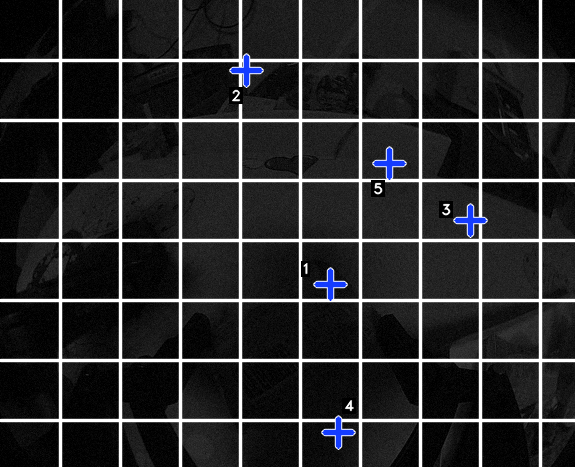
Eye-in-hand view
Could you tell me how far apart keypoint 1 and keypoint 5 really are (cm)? Approximately 23.0 centimeters
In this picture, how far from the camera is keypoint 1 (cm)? Approximately 12.0 centimeters
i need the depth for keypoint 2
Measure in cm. Approximately 42.9 centimeters
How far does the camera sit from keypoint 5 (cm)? Approximately 26.4 centimeters
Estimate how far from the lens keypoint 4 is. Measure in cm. Approximately 9.4 centimeters
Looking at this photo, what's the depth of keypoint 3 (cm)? Approximately 18.1 centimeters
